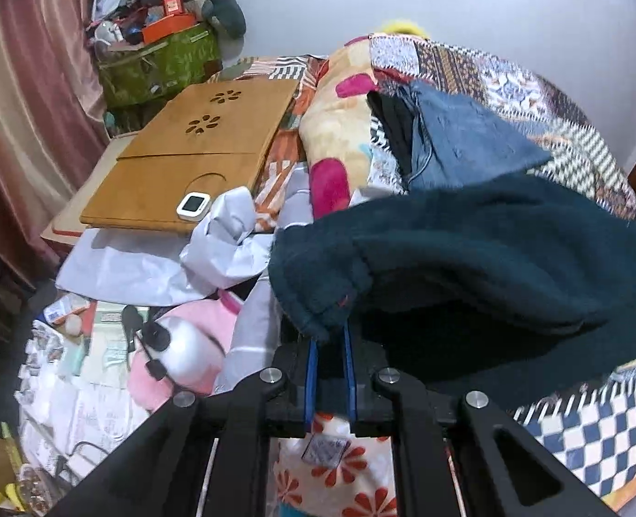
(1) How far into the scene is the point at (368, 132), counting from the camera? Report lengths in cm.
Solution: I'd say 44.2 centimetres.
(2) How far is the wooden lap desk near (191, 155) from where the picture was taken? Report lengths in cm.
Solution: Looks like 43.3 centimetres.
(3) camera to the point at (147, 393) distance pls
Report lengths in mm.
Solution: 272 millimetres.
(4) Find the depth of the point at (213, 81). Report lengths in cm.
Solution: It's 75.6 centimetres away.
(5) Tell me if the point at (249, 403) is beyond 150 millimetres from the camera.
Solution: Nope
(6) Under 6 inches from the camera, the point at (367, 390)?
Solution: Yep
